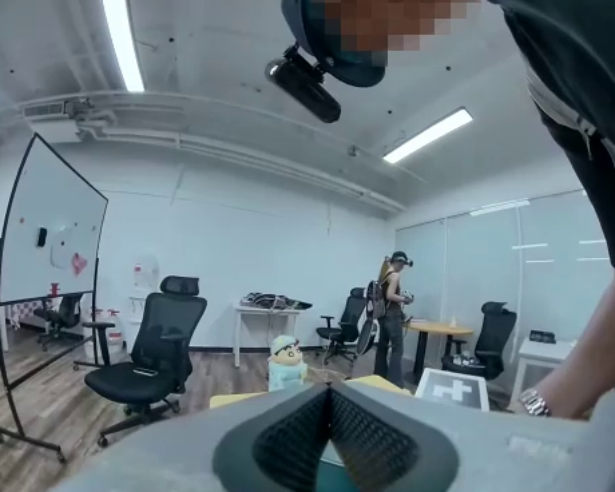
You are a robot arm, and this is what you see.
Question: What distance separates the surface at (243, 114) from the camera, in m? Just the number.
Answer: 2.73

Question: What distance separates the surface at (324, 282) from the camera, in m? Just the number.
Answer: 3.13

Question: What distance separates the surface at (324, 218) from the camera, in m? Just the number.
Answer: 3.32

Question: What distance separates the surface at (157, 317) from the camera, in m? Just the number.
Answer: 1.25

Question: What distance separates the surface at (476, 314) from the camera, in m? Just the number.
Answer: 1.92

Question: What distance separates the surface at (169, 293) from the camera, in m? Just the number.
Answer: 1.41

Question: Estimate the distance between the camera and the surface at (142, 309). [m] Just the number.
Answer: 2.00

